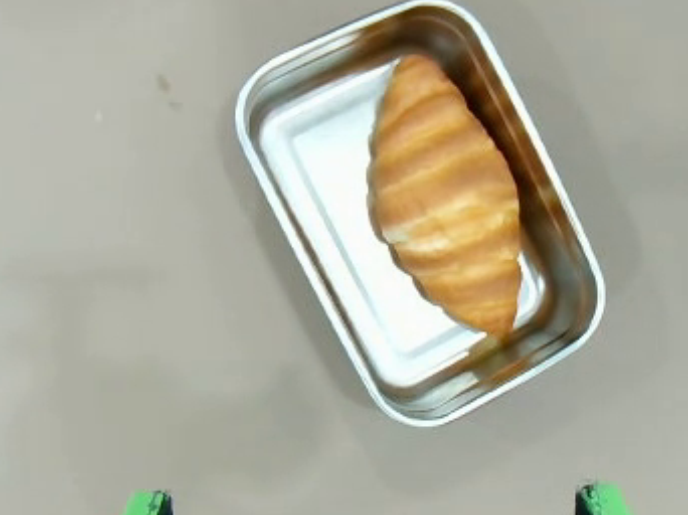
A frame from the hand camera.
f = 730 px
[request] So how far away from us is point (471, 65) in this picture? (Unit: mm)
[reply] ~342 millimetres.
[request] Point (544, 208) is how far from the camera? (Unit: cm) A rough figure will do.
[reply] ~35 centimetres.
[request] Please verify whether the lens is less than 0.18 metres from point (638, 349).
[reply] No.
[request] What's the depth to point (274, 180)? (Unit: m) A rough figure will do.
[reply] ~0.36 metres.
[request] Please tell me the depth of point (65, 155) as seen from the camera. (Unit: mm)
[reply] ~360 millimetres.
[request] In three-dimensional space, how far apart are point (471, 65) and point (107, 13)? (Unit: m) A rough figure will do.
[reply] ~0.19 metres.
